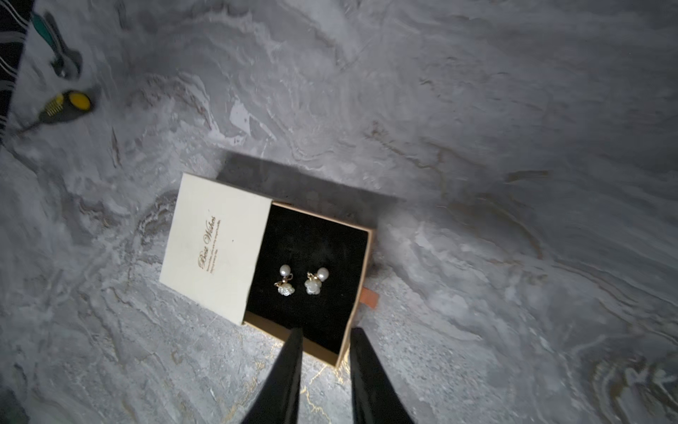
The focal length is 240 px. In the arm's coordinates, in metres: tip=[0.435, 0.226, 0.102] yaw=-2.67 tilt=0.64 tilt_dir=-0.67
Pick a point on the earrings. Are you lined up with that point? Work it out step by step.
Earrings: at (313, 284)
Spot straight below the gripper: (360, 299)
Error right in the image ≈ -0.033 m
Error up in the image ≈ 0.008 m
Image right, in the arm's axes = (cos(yaw), sin(yaw)) = (cos(-2.67), sin(-2.67)) = (-0.891, -0.454)
Image up, in the arm's axes = (-sin(yaw), cos(yaw)) = (0.454, -0.891)
Move = error right × image right + error up × image up = -0.033 × (-0.891, -0.454) + 0.008 × (0.454, -0.891) = (0.033, 0.008) m
Target = tip + move = (0.435, 0.226) + (0.033, 0.008) = (0.468, 0.234) m
Distance to move = √(0.033² + 0.008²) = 0.034 m
Lined up (within 0.02 m)? 0.034 ≥ 0.02, so no
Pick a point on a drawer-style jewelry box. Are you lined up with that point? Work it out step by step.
Drawer-style jewelry box: at (218, 239)
Spot straight below the gripper: (360, 299)
Error right in the image ≈ -0.108 m
Error up in the image ≈ 0.037 m
Image right, in the arm's axes = (cos(yaw), sin(yaw)) = (cos(-2.67), sin(-2.67)) = (-0.891, -0.454)
Image up, in the arm's axes = (-sin(yaw), cos(yaw)) = (0.454, -0.891)
Move = error right × image right + error up × image up = -0.108 × (-0.891, -0.454) + 0.037 × (0.454, -0.891) = (0.113, 0.016) m
Target = tip + move = (0.435, 0.226) + (0.113, 0.016) = (0.548, 0.242) m
Distance to move = √(0.113² + 0.016²) = 0.114 m
Lined up (within 0.02 m)? 0.114 ≥ 0.02, so no
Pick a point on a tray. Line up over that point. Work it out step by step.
Tray: at (361, 264)
Spot straight below the gripper: (360, 299)
Error right in the image ≈ 0.000 m
Error up in the image ≈ 0.022 m
Image right, in the arm's axes = (cos(yaw), sin(yaw)) = (cos(-2.67), sin(-2.67)) = (-0.891, -0.454)
Image up, in the arm's axes = (-sin(yaw), cos(yaw)) = (0.454, -0.891)
Move = error right × image right + error up × image up = 0.000 × (-0.891, -0.454) + 0.022 × (0.454, -0.891) = (0.010, -0.020) m
Target = tip + move = (0.435, 0.226) + (0.010, -0.020) = (0.445, 0.206) m
Distance to move = √(0.010² + (-0.020)²) = 0.022 m
Lined up before moving (within 0.02 m)? 0.022 ≥ 0.02, so no
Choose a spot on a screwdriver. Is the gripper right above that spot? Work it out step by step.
Screwdriver: at (68, 106)
Spot straight below the gripper: (360, 299)
Error right in the image ≈ -0.353 m
Error up in the image ≈ 0.182 m
Image right, in the arm's axes = (cos(yaw), sin(yaw)) = (cos(-2.67), sin(-2.67)) = (-0.891, -0.454)
Image up, in the arm's axes = (-sin(yaw), cos(yaw)) = (0.454, -0.891)
Move = error right × image right + error up × image up = -0.353 × (-0.891, -0.454) + 0.182 × (0.454, -0.891) = (0.397, -0.002) m
Target = tip + move = (0.435, 0.226) + (0.397, -0.002) = (0.832, 0.224) m
Distance to move = √(0.397² + (-0.002)²) = 0.397 m
Lined up (within 0.02 m)? 0.397 ≥ 0.02, so no
